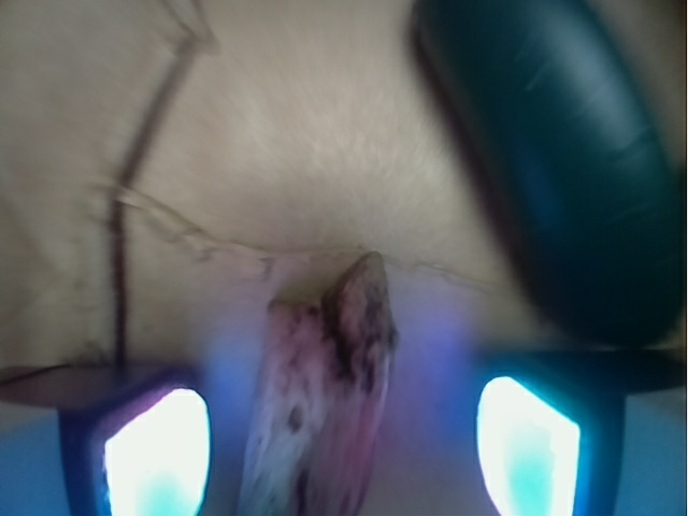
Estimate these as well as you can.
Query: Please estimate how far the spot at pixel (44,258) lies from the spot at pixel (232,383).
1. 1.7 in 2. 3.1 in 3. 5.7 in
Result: 1. 1.7 in
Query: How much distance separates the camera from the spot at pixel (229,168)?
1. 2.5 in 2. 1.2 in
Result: 1. 2.5 in
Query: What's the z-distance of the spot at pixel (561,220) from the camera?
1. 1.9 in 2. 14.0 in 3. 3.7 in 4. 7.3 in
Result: 1. 1.9 in
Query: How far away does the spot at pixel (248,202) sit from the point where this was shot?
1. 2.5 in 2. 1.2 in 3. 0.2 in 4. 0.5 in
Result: 1. 2.5 in
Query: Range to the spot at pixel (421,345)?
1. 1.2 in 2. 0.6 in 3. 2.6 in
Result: 3. 2.6 in
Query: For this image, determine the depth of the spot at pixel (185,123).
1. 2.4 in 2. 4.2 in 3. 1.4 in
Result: 1. 2.4 in
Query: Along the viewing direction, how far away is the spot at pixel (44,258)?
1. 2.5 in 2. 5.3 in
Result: 1. 2.5 in
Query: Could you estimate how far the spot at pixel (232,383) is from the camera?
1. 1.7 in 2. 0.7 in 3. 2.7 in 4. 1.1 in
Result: 3. 2.7 in
